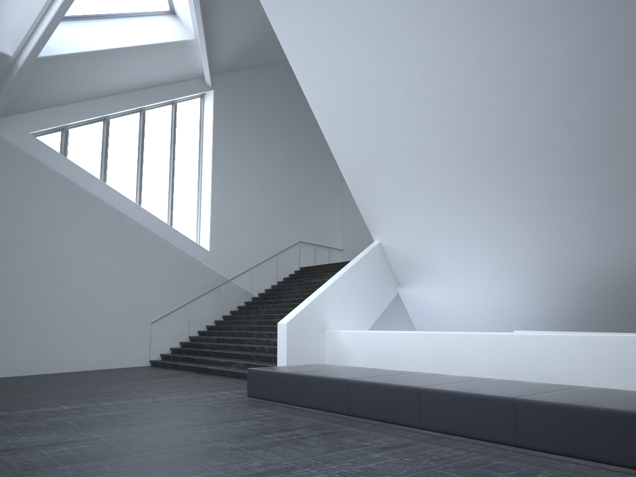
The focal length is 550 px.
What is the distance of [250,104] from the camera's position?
21.5 meters

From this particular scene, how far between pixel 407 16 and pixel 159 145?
11122 millimetres

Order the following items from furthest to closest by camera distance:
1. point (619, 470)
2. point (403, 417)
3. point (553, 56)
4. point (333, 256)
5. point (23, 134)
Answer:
1. point (333, 256)
2. point (23, 134)
3. point (553, 56)
4. point (403, 417)
5. point (619, 470)

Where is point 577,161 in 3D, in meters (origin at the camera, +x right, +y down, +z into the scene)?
(4.53, -1.34, 9.61)

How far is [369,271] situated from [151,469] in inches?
456

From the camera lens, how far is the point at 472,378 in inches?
271

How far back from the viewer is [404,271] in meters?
17.3

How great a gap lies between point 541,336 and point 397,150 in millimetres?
5562

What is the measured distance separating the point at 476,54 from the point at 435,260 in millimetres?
7264

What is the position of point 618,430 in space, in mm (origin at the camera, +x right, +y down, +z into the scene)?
(2391, 1527, 4376)

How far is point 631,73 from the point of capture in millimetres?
7807

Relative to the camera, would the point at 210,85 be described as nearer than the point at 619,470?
No

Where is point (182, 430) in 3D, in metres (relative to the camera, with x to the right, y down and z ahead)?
(-1.61, 2.29, 6.58)

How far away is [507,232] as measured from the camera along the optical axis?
1239 centimetres

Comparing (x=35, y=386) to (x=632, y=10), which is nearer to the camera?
(x=632, y=10)

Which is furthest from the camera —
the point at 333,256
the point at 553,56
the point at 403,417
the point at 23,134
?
the point at 333,256

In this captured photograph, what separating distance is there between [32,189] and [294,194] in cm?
1121

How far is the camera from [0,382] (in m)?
11.9

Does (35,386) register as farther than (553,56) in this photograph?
Yes

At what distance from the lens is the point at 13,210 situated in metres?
13.6

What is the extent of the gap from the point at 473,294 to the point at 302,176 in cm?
1066

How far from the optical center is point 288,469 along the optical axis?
481cm

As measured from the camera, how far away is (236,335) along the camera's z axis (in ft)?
53.6
